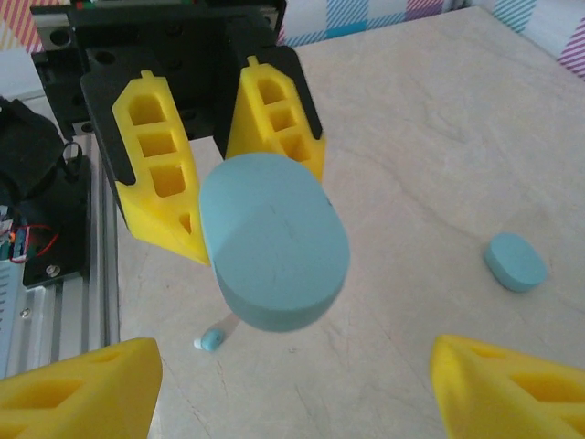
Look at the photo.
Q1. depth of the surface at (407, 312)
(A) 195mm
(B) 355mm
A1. (B)

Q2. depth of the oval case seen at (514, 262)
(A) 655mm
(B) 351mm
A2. (B)

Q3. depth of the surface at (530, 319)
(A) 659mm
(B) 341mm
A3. (B)

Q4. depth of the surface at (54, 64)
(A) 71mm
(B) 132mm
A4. (B)

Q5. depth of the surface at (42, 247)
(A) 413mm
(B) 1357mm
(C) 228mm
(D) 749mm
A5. (A)

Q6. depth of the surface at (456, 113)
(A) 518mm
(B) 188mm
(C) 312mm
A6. (A)

